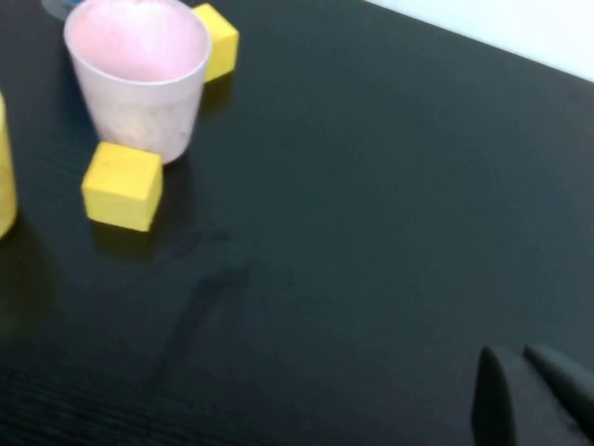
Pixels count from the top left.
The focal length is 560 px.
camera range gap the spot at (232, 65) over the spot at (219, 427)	17 cm.
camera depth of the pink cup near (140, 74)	41 cm.
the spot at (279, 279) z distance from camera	38 cm.
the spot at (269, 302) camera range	36 cm.
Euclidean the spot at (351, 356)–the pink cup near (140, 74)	25 cm.
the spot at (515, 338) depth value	39 cm.
